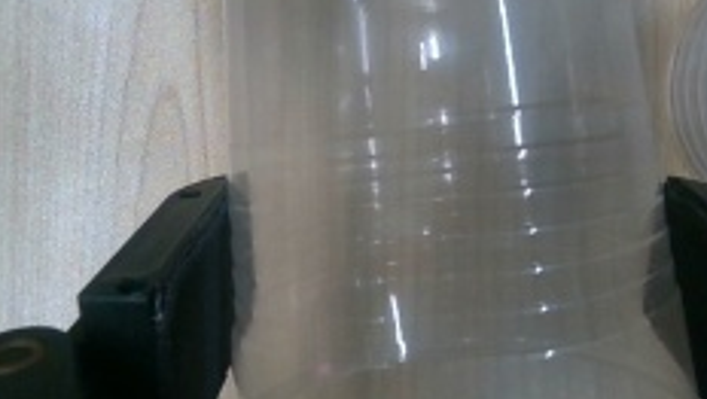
The distance between the lens and point (x=275, y=260) is 9.1 centimeters.
Along the camera's viewing axis, point (x=428, y=114) is 8.6 centimeters out.
The vector from point (x=419, y=321) to point (x=428, y=114) has a length of 2.7 centimeters.
From the lens, point (x=135, y=35) is about 16.1 centimeters away.
